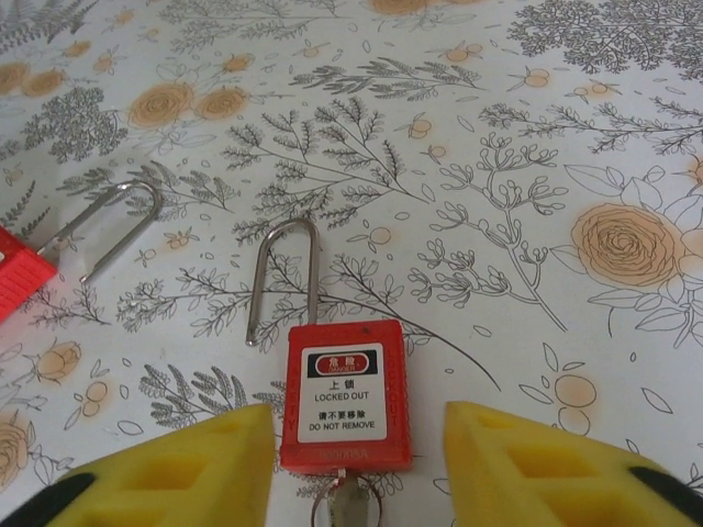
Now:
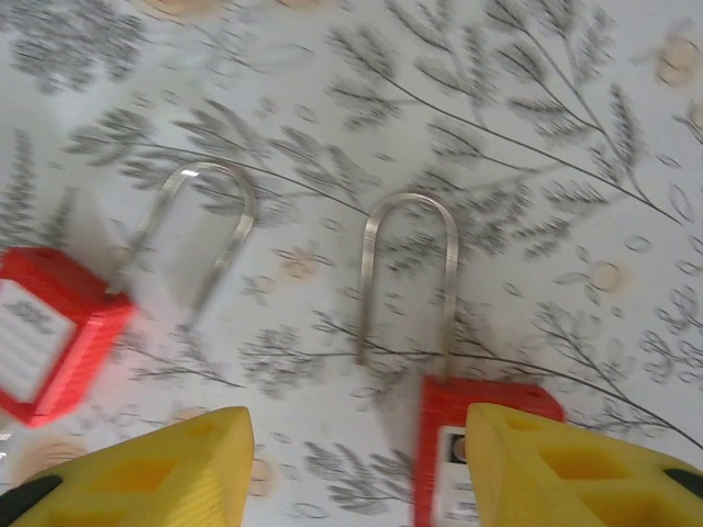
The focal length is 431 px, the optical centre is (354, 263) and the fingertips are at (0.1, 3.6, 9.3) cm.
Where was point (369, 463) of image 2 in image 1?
[191, 380]
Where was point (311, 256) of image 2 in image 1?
[186, 235]
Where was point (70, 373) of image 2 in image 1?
out of view
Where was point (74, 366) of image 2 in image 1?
out of view
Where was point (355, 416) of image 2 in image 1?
[189, 341]
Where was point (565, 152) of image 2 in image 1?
[355, 171]
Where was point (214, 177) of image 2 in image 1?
[141, 196]
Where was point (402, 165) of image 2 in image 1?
[256, 184]
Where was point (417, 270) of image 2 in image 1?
[254, 239]
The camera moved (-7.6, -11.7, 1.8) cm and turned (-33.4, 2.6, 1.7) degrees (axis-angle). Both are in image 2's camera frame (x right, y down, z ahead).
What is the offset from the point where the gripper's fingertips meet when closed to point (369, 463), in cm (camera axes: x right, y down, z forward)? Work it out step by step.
Same point in image 1: (191, 380)
Lens distortion: small
Corrected for the turn = (191, 380) rotated by (33.4, -2.6, -1.7) degrees = (165, 126)
Parallax in y = 126 − 463 = -337 px
Pixels from centre = 126 − 263 = -137 px
Depth = (focal length × move down − pixels from centre × move ahead) ÷ parallax = (431 × (-11.7) − (-137) × 1.8) ÷ (-337) = (-5042.7 − (-246.6)) ÷ (-337) = -4796.1 ÷ (-337) = 14.2 cm
Right of the camera = (x − centre x) × depth ÷ focal length = (369 − 354) × 14.2 ÷ 431 = 0.5 cm
Down from the camera = (y − centre y) × depth ÷ focal length = (463 − 263) × 14.2 ÷ 431 = 6.6 cm
Offset = (right, down, depth) − fingertips = (0.5, 6.6, 14.2) − (0.1, 3.6, 9.3) = (0.4, 3.0, 4.9) cm
Is that point where the fingertips would close? no
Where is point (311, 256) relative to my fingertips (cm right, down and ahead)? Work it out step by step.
Same point in image 1: (186, 235)
Lens distortion: small
Corrected for the turn = (186, 235) rotated by (33.4, -2.6, -1.7) degrees = (112, -60)
Parallax in y = -60 − 256 = -316 px
Pixels from centre = -60 − 263 = -323 px
Depth = (focal length × move down − pixels from centre × move ahead) ÷ parallax = (431 × (-11.7) − (-323) × 1.8) ÷ (-316) = (-5042.7 − (-581.4)) ÷ (-316) = -4461.3 ÷ (-316) = 14.1 cm
Right of the camera = (x − centre x) × depth ÷ focal length = (311 − 354) × 14.1 ÷ 431 = -1.4 cm
Down from the camera = (y − centre y) × depth ÷ focal length = (256 − 263) × 14.1 ÷ 431 = -0.2 cm
Offset = (right, down, depth) − fingertips = (-1.4, -0.2, 14.1) − (0.1, 3.6, 9.3) = (-1.5, -3.8, 4.8) cm
Is that point where the fingertips would close? no
